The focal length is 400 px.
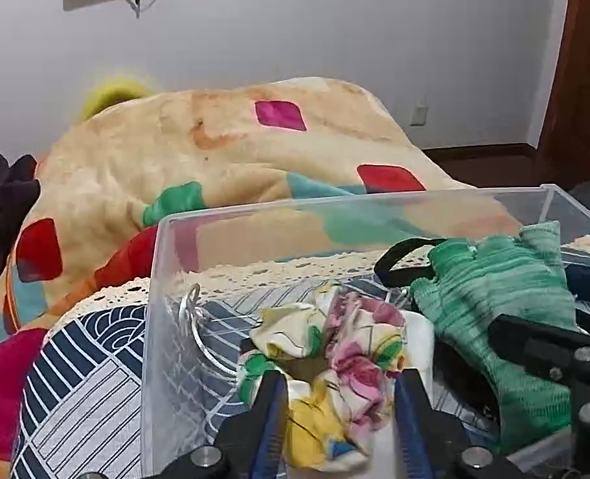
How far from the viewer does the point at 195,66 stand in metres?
1.321

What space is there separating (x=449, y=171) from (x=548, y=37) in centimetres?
104.5

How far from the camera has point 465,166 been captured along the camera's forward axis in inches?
75.33

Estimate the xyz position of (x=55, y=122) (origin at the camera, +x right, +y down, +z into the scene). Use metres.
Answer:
(-0.878, -0.444, 1.220)

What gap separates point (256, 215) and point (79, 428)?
0.149 m

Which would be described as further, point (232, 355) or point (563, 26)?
point (563, 26)

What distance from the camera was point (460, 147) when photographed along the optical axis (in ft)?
6.400

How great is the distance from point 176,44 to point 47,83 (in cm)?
48.2

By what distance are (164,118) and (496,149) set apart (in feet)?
6.456

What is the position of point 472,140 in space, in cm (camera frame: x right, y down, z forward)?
(93.6, -55.4, 195.7)

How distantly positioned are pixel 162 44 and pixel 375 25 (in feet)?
2.708

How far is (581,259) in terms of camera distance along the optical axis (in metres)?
0.212

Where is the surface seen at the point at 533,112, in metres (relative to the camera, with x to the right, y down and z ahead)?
(1.376, -0.798, 1.972)

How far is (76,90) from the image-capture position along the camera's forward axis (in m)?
1.194

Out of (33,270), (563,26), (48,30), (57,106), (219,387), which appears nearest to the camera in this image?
(219,387)

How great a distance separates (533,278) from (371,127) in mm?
629

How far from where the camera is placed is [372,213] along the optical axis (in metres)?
0.225

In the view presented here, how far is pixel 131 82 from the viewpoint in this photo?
1.263 meters

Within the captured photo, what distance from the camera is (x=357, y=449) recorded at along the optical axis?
0.112m

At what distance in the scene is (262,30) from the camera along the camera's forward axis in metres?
1.324

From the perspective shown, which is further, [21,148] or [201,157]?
[21,148]

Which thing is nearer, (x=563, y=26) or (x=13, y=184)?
(x=13, y=184)

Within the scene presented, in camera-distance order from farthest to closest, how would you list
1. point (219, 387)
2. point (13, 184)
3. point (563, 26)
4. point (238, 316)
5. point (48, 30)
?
1. point (563, 26)
2. point (48, 30)
3. point (13, 184)
4. point (238, 316)
5. point (219, 387)
